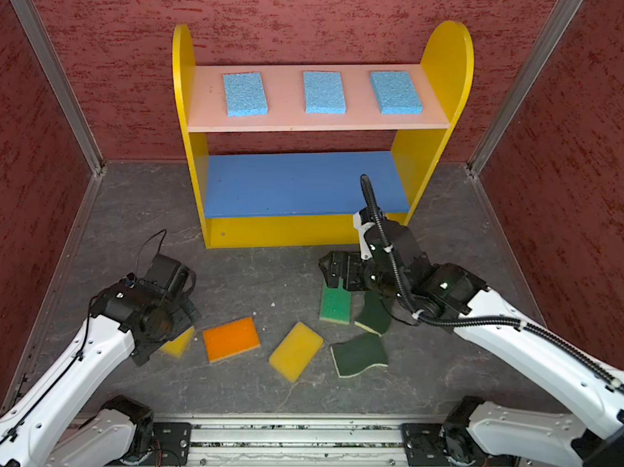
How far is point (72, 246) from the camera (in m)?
1.10
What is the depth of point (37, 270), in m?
0.98
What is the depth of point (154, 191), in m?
1.18
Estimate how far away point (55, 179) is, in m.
1.05
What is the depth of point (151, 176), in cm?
121.3
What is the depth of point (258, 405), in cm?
80.8
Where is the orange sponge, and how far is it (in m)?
(223, 341), 0.875 m
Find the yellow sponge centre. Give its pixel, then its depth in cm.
(293, 358), 85.5 cm
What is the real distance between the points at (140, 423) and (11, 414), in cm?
27.3
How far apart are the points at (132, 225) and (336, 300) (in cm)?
58.5
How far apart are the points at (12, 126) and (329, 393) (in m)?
0.89
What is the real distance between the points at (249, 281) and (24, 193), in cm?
56.5
